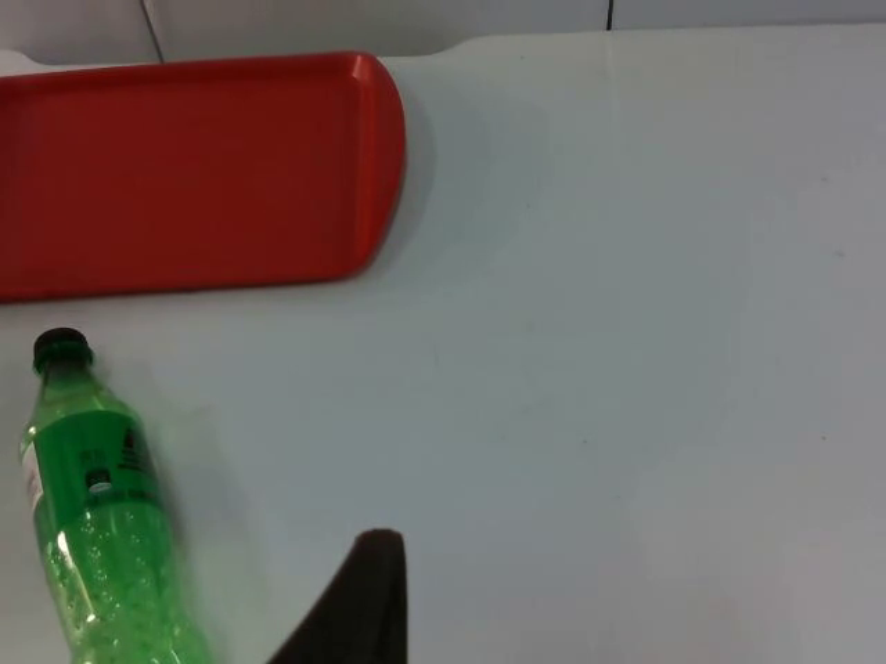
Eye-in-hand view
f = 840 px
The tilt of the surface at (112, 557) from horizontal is 23 degrees.
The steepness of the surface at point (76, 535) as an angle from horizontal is 22 degrees.
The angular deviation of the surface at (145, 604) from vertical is 51 degrees.
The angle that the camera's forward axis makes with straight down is 41 degrees.
